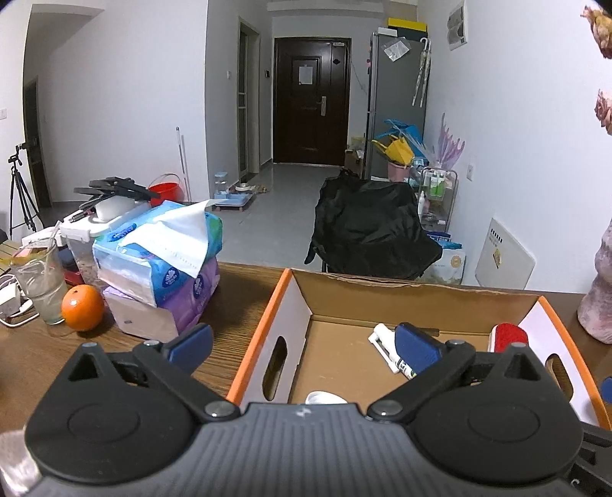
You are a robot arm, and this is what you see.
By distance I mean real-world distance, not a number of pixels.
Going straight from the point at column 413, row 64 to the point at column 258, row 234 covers 214 centimeters.
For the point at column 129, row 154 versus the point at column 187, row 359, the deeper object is the point at column 129, row 154.
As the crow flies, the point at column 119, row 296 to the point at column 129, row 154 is 285 centimeters.
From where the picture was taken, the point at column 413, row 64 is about 211 centimeters away.
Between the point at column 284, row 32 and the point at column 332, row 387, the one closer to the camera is the point at column 332, row 387.
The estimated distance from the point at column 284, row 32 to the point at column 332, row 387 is 471 centimeters.
